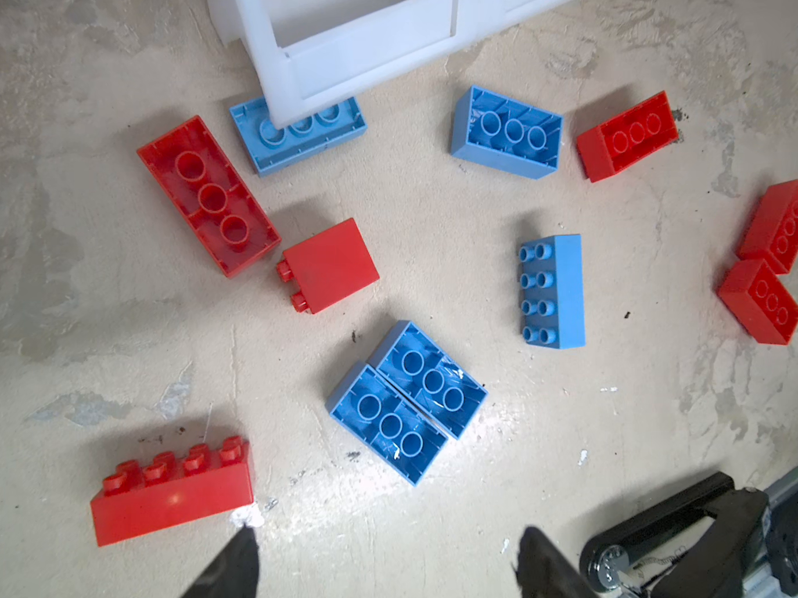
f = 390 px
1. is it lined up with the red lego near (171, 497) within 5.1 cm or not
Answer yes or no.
No
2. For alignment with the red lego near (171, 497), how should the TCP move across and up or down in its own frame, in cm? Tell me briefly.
The gripper should go 9.4 cm left and 5.5 cm down.
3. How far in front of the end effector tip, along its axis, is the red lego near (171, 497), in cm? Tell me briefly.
6.1 cm ahead.
